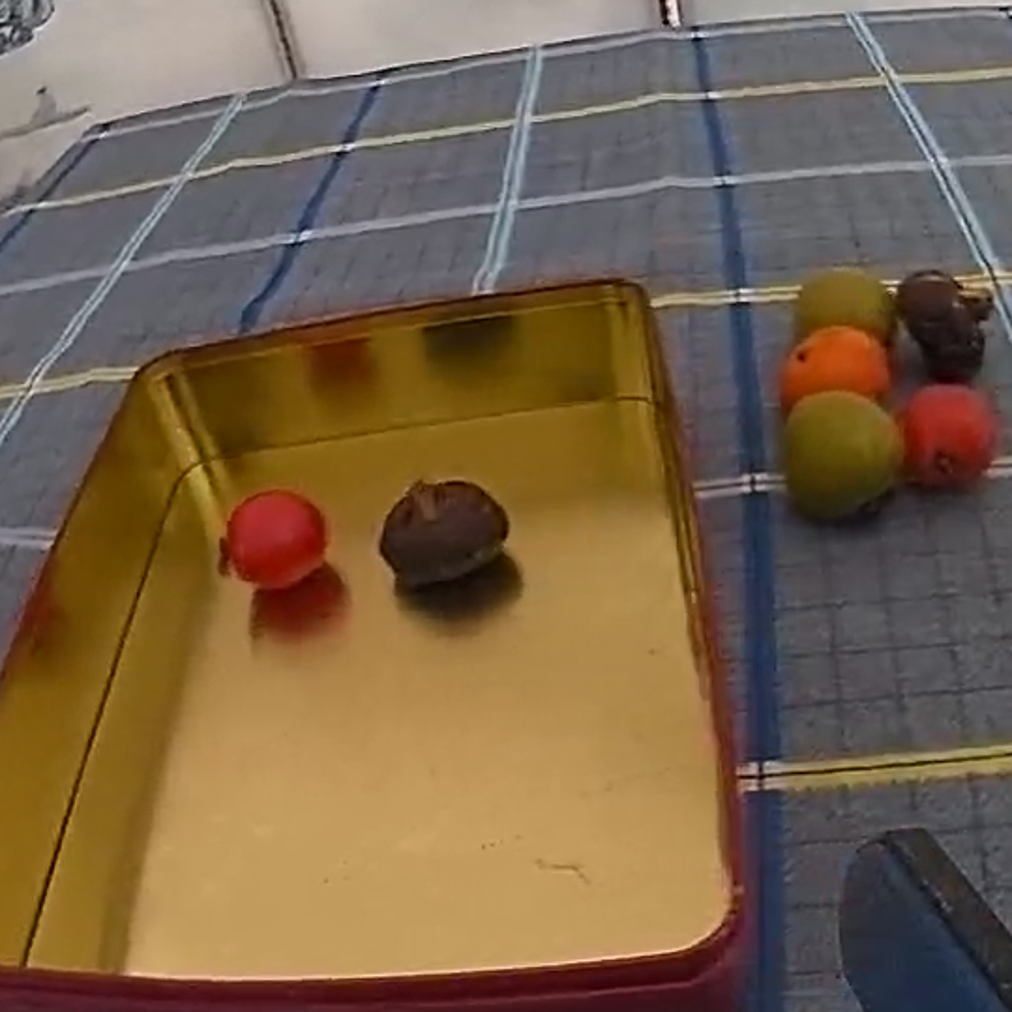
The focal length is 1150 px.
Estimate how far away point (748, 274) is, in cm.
43.5
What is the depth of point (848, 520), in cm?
32.2
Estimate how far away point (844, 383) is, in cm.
33.0
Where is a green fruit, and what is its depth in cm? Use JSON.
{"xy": [834, 445], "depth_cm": 30.8}
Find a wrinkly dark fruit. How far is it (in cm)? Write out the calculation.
Position in the image: (439, 529)
Endpoints: (386, 563), (494, 499)
Size in the image = sqrt((494 - 386)**2 + (563 - 499)**2) = 126 px
Physical size ~ 3.7 cm
Depth = focal length * physical size / size in the image = 1150 * 3.7 / 126 = 33.8 cm
